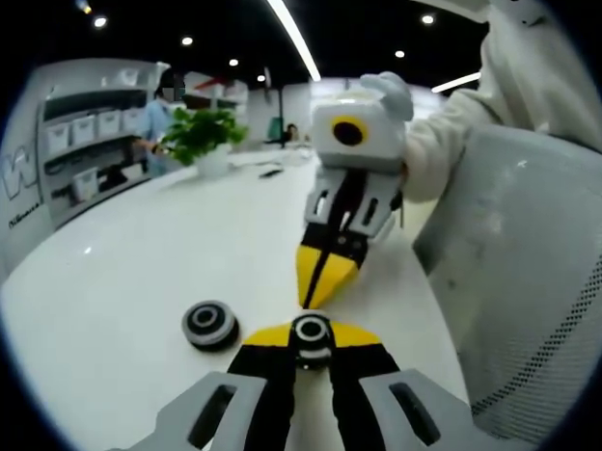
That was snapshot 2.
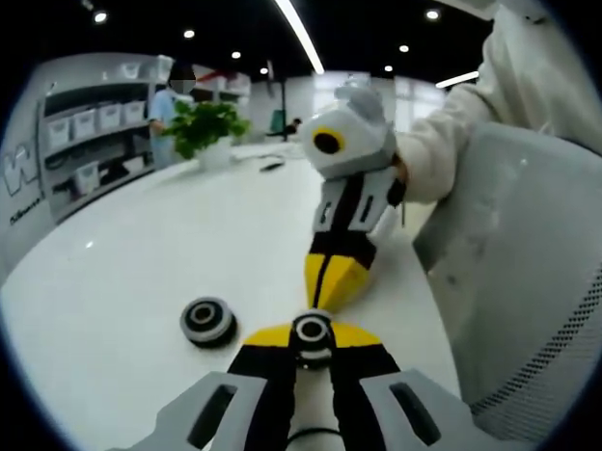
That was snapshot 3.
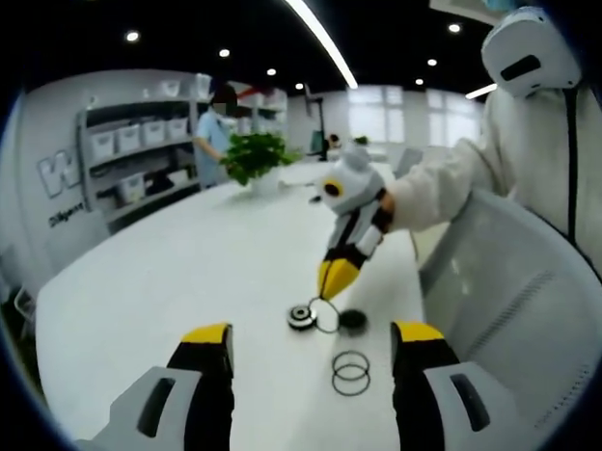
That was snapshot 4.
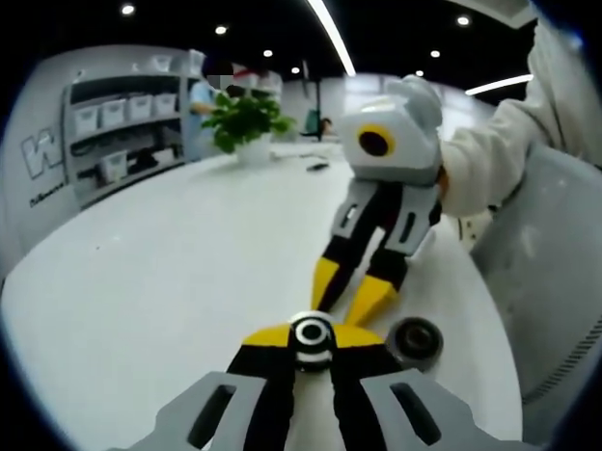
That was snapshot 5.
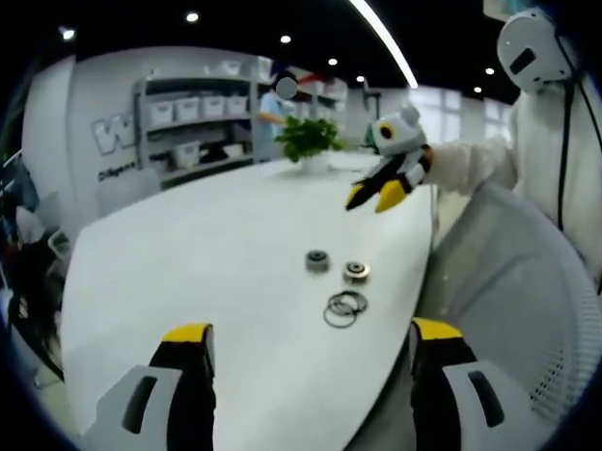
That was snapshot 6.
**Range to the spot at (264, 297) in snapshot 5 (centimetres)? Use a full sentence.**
The spot at (264, 297) in snapshot 5 lies at roughly 17.3 cm from the camera.

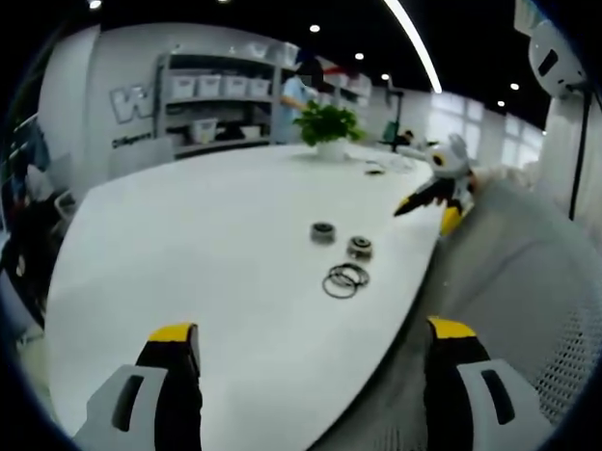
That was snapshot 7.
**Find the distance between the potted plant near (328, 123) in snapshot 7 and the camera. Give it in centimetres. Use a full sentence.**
The potted plant near (328, 123) in snapshot 7 lies at roughly 87.4 cm from the camera.

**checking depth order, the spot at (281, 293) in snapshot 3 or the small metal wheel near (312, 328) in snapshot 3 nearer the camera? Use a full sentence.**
Looking at the spot at (281, 293) in snapshot 3 and the small metal wheel near (312, 328) in snapshot 3, what sits nearer the lens is the small metal wheel near (312, 328) in snapshot 3.

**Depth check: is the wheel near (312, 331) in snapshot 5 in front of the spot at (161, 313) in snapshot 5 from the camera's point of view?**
yes

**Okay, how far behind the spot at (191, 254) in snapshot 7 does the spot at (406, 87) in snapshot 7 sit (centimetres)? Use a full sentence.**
The distance from the camera to the spot at (406, 87) in snapshot 7 exceeds that to the spot at (191, 254) in snapshot 7 by 362.1 cm.

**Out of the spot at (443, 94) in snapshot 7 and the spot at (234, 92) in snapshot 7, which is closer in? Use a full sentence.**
From the camera's viewpoint, the closer of the spot at (443, 94) in snapshot 7 and the spot at (234, 92) in snapshot 7 is the spot at (234, 92) in snapshot 7.

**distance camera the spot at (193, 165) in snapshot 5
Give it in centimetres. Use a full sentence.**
The distance between the lens and the spot at (193, 165) in snapshot 5 is 99.0 cm.

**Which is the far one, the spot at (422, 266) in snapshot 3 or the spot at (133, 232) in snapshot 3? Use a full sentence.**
Of the spot at (422, 266) in snapshot 3 and the spot at (133, 232) in snapshot 3, the one sitting further away is the spot at (133, 232) in snapshot 3.

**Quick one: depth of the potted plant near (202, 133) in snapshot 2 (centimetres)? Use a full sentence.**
The potted plant near (202, 133) in snapshot 2 is at a depth of 64.1 cm.

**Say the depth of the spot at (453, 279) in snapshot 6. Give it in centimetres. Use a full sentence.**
The spot at (453, 279) in snapshot 6 sits 24.0 cm from the camera.

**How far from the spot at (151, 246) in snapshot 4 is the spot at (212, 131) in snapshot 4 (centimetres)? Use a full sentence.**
As the crow flies, the spot at (212, 131) in snapshot 4 to the spot at (151, 246) in snapshot 4 is 135.8 cm.

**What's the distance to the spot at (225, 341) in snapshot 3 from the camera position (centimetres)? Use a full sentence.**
Measured from the camera, the spot at (225, 341) in snapshot 3 is 12.6 cm away.

